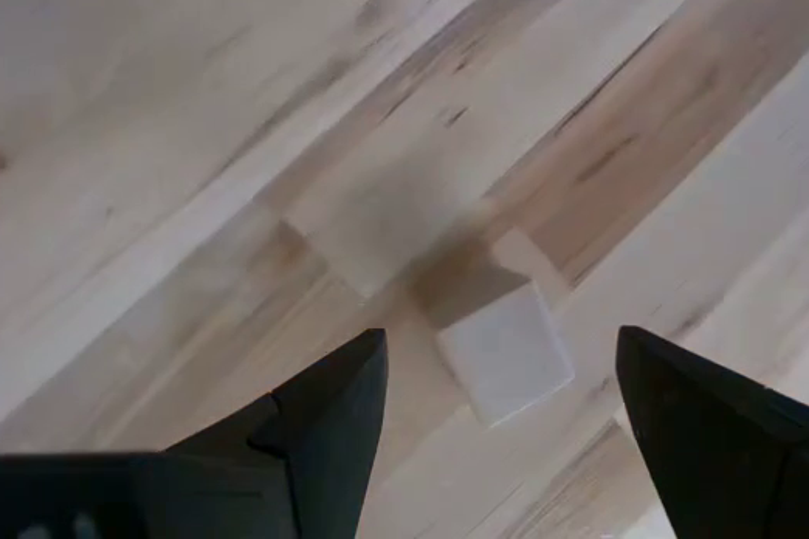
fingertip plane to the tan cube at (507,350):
2.0 cm
